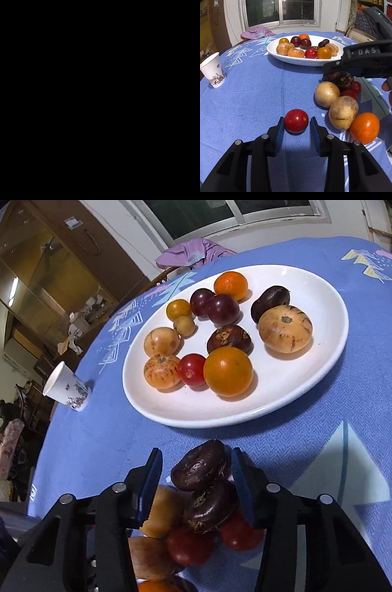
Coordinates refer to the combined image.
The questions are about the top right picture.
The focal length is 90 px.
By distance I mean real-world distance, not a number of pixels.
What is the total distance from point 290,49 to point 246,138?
207mm

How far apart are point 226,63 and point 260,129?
33.8 centimetres

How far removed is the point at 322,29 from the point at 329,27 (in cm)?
12.9

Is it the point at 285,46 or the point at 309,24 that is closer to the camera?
the point at 285,46

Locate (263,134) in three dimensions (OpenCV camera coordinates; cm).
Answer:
(-3.1, 3.7, 7.9)

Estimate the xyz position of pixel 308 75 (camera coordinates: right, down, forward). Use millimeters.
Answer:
(27, -45, 195)

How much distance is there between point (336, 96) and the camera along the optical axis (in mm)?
127

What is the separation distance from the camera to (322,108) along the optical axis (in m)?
0.142

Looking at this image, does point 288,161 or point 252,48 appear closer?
point 288,161

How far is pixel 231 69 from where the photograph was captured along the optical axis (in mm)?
237

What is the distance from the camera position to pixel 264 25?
3.325ft

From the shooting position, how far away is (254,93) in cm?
16.5

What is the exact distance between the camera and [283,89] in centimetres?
17.1

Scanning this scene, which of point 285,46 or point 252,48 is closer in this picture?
point 285,46

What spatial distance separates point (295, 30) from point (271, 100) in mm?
1373

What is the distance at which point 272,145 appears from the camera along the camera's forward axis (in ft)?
0.219

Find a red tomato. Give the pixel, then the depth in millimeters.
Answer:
(296, 121), 104 millimeters

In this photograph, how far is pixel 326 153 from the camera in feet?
0.206
